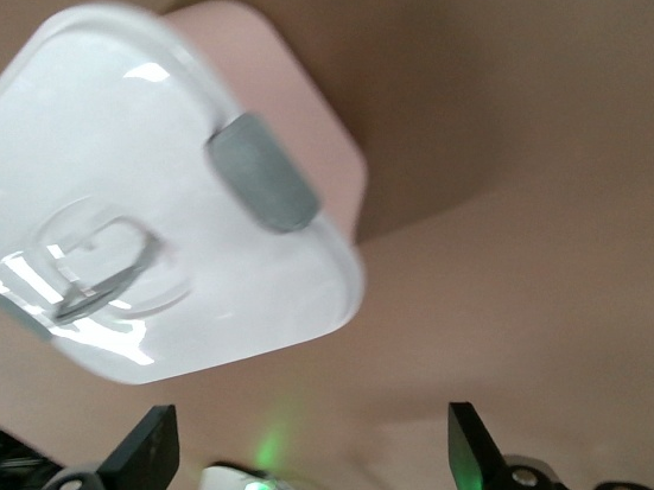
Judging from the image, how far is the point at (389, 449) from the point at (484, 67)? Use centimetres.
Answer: 60.2 centimetres
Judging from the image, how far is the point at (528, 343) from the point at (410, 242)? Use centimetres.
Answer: 17.6 centimetres
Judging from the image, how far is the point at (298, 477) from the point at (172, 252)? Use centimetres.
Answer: 75.6 centimetres
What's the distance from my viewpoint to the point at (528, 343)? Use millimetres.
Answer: 478 millimetres
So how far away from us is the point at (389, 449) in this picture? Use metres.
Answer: 0.720 metres
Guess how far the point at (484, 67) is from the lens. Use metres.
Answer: 0.318 metres
